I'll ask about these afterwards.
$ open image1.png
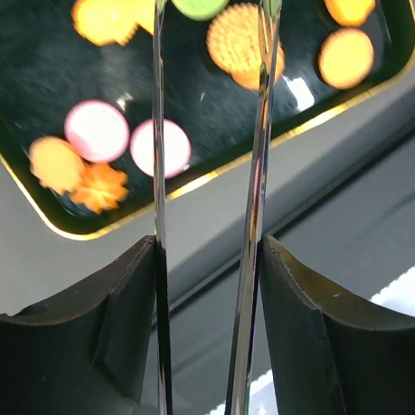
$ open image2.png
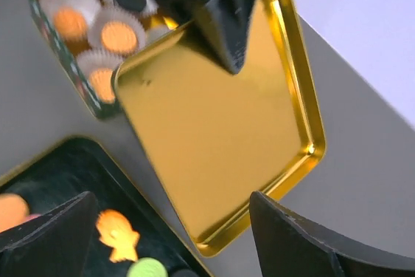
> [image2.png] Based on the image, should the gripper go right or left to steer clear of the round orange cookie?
Right
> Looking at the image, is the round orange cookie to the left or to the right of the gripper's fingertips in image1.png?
Left
